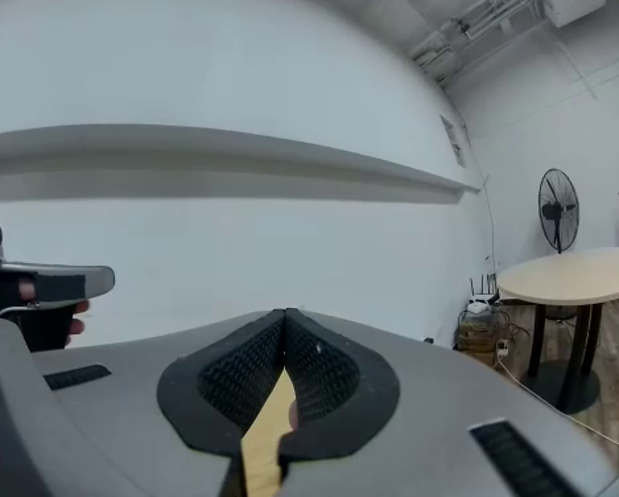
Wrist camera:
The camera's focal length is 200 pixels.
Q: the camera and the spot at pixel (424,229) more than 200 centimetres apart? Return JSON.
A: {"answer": false}
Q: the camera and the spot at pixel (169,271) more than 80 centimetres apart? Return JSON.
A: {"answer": false}
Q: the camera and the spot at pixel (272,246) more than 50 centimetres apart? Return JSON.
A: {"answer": true}
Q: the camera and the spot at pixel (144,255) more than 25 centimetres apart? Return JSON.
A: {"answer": true}
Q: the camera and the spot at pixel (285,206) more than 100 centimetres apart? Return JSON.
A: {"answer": false}
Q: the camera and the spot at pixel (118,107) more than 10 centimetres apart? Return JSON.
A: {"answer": true}
